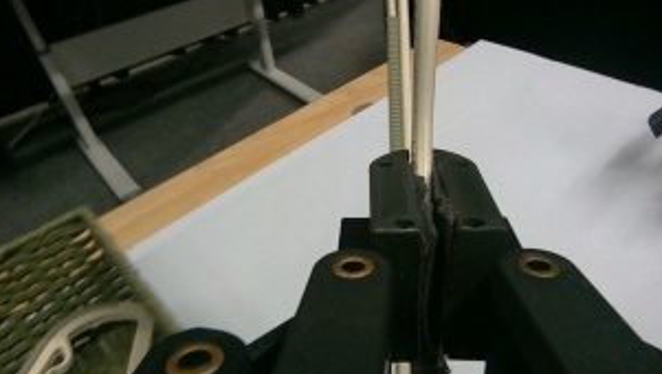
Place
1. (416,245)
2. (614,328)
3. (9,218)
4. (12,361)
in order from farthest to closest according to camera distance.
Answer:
(9,218), (12,361), (416,245), (614,328)

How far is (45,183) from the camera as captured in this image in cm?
170.7

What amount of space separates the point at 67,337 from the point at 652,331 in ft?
1.441

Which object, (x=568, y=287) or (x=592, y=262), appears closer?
(x=568, y=287)

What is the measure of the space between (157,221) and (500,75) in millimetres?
491

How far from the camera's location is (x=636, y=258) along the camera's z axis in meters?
0.401

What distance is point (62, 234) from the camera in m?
0.351

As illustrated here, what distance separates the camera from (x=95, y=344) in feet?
1.314

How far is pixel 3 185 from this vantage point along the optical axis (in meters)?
1.726

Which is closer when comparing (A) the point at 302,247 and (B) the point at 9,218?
(A) the point at 302,247

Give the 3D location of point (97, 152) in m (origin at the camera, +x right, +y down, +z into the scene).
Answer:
(-0.803, -0.120, 1.730)

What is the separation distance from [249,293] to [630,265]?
0.336 m

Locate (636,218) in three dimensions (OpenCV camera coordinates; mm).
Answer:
(295, 31, 436)

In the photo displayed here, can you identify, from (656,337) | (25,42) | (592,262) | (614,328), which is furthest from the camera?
(25,42)

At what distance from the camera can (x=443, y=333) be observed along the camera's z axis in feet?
0.275

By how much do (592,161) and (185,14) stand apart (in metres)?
1.644

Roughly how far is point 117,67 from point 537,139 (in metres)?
1.600

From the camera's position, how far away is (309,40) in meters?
2.358

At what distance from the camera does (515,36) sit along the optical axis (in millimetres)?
1373

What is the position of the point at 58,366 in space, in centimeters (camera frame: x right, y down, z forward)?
(-18.7, 12.3, 34.8)

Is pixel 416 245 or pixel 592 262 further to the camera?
pixel 592 262

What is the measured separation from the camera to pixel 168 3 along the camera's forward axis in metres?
2.088

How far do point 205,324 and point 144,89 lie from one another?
6.323 feet
